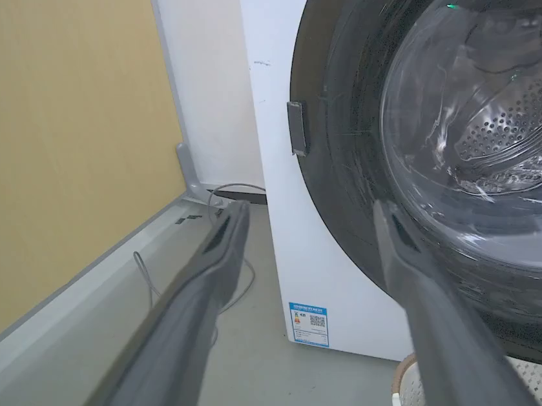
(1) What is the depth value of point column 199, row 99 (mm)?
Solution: That's 1047 mm.
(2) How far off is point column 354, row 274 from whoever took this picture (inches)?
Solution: Point column 354, row 274 sits about 19 in away.
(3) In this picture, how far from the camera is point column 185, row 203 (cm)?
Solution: 121 cm or so.
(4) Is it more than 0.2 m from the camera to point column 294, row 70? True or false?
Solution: true
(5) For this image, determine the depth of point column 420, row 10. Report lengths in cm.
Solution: Estimated at 28 cm.
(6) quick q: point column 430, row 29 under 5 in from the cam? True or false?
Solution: false
